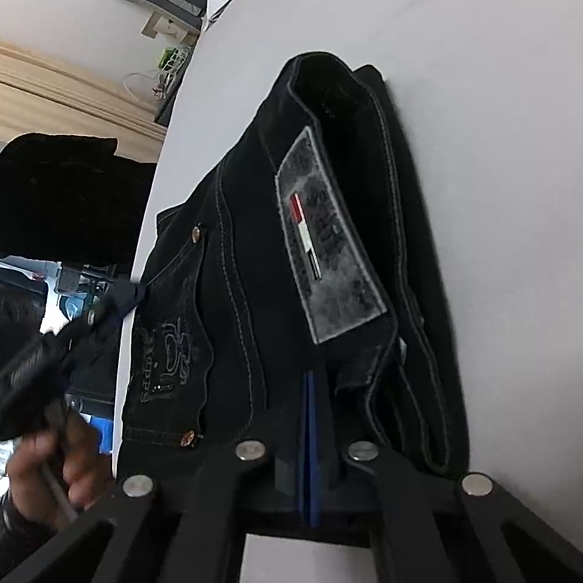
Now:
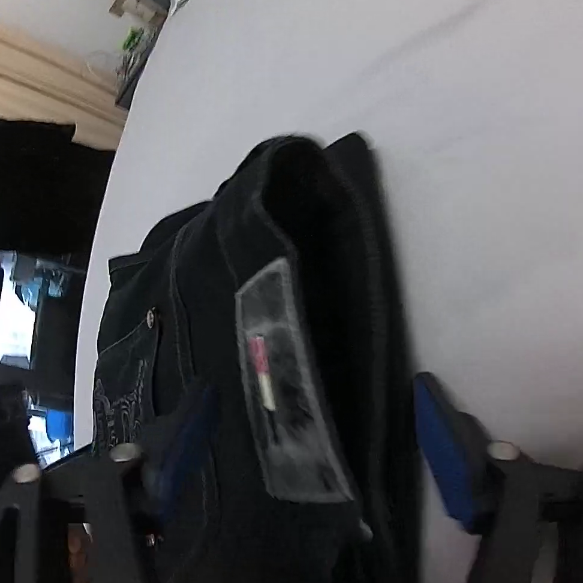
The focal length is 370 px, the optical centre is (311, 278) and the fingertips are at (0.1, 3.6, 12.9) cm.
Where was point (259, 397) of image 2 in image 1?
[299, 248]
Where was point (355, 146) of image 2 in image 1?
[368, 73]
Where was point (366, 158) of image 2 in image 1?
[378, 82]
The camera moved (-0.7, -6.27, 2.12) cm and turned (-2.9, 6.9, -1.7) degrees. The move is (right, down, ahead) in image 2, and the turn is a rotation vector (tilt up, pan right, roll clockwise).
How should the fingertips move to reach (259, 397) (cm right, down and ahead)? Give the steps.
Same point in image 1: (299, 248)
Lens distortion: small
Without the rotation = (299, 248) rotated by (2.9, -6.9, 1.7) degrees = (255, 228)
Parallax in y = 228 - 397 = -169 px
Pixels from centre = 228 - 278 = -50 px
Depth = (focal length × move down - pixels from centre × move ahead) / parallax = (370 × (-6.27) - (-50) × 2.12) / (-169) = (-2319.9 - (-106)) / (-169) = -2213.9 / (-169) = 13.1 cm
Right of the camera ≈ -1.9 cm
Down from the camera ≈ 4.4 cm
From the fingertips = (right, down, depth) - fingertips = (-1.9, 4.4, 13.1) - (0.1, 3.6, 12.9) = (-2.0, 0.8, 0.2) cm
If I closed now, would that point be between the fingertips? maybe
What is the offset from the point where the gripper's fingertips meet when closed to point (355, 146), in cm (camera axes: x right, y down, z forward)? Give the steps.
Same point in image 1: (368, 73)
Lens distortion: too large to triangulate
Depth by eye ≈ 17.0 cm
Right of the camera ≈ 2.1 cm
Down from the camera ≈ -6.4 cm
From the fingertips = (right, down, depth) - fingertips = (2.1, -6.4, 17.0) - (0.1, 3.6, 12.9) = (2.0, -10.0, 4.1) cm
If I closed now, would that point be between the fingertips? no
